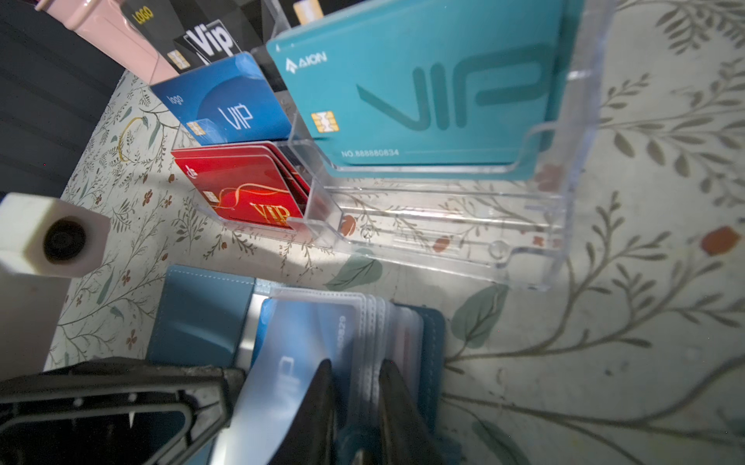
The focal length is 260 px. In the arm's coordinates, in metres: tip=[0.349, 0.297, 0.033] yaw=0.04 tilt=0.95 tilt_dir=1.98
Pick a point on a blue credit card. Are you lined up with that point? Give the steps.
Blue credit card: pixel (307, 341)
Where the gripper would land if lowered straight down: (356, 375)
Error right in the image: about -0.022 m
Error up in the image: about 0.010 m
Image right, in the arm's axes = (cos(yaw), sin(yaw)) = (cos(0.04), sin(0.04)) = (0.999, 0.040)
Image up, in the arm's axes = (-sin(yaw), cos(yaw)) = (-0.040, 0.999)
Move = error right * image right + error up * image up = -0.022 * (0.999, 0.040) + 0.010 * (-0.040, 0.999) = (-0.022, 0.009) m
Target = tip + move = (0.349, 0.297) + (-0.022, 0.009) = (0.327, 0.306) m
Distance to move = sqrt((-0.022)^2 + 0.009^2) = 0.024 m
Lined up (within 0.02 m)? 0.024 >= 0.02, so no
